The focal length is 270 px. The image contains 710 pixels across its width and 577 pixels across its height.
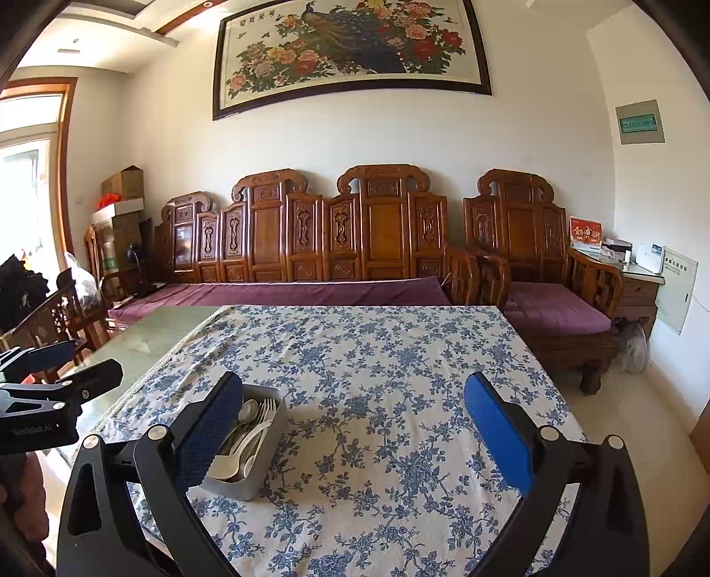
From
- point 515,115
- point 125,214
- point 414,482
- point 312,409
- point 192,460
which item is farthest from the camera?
point 125,214

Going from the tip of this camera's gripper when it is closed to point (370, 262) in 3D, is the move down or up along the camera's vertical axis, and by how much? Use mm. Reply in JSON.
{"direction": "up", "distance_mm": 242}

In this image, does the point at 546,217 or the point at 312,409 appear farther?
the point at 546,217

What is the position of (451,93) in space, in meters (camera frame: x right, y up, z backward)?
(0.584, 1.221, -1.200)

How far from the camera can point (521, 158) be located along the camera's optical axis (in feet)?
4.145

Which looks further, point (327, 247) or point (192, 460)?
point (327, 247)

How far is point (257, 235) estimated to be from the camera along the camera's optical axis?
159.2 cm

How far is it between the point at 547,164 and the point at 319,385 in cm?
178.2

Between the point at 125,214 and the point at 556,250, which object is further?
the point at 125,214

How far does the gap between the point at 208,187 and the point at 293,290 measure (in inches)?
40.44

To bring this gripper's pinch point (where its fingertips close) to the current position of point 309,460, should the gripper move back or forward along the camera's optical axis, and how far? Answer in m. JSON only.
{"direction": "forward", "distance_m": 0.238}

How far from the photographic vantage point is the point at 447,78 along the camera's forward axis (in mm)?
1150

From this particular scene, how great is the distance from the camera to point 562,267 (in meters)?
1.299

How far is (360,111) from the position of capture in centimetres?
133.2

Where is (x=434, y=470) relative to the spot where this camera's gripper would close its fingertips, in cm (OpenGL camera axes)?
(11.9, -21.6, -20.6)

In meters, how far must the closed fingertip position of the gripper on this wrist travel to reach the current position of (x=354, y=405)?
0.388

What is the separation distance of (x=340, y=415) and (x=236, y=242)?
148.1cm

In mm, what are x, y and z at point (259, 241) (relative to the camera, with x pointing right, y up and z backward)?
(-580, 360, -1594)

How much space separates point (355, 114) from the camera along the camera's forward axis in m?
1.343

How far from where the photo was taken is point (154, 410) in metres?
0.441

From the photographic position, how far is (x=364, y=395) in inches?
19.99

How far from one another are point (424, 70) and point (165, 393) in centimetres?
190.4

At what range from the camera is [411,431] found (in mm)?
414

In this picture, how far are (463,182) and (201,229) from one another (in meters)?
1.730

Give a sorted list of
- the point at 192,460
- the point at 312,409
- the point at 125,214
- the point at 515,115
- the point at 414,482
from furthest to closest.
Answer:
the point at 125,214 → the point at 515,115 → the point at 312,409 → the point at 414,482 → the point at 192,460

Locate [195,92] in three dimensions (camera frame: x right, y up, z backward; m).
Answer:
(-1.188, 1.557, -1.341)

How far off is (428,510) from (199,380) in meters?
0.546
